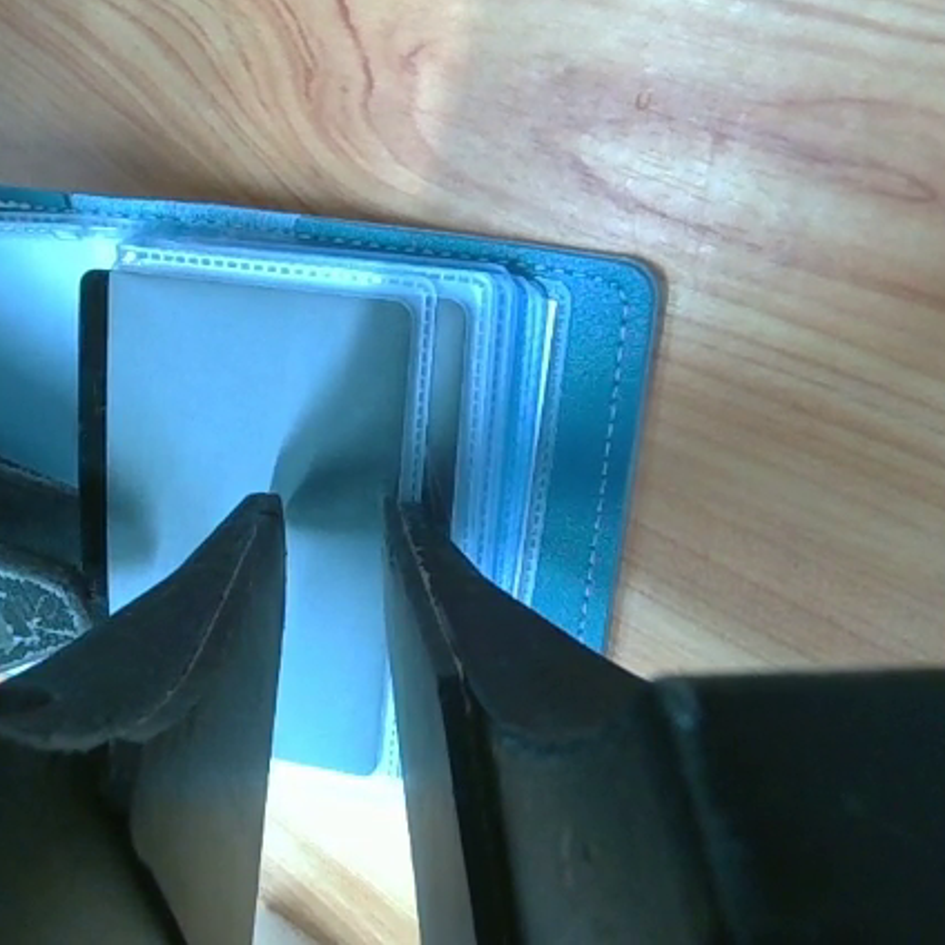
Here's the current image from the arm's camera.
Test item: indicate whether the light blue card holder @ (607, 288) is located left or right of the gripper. Right
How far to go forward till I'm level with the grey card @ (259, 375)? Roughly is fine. About 18 millimetres
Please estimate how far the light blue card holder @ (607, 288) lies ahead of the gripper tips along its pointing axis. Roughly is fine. About 17 millimetres
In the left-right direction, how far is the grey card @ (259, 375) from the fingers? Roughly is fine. Left 7 millimetres
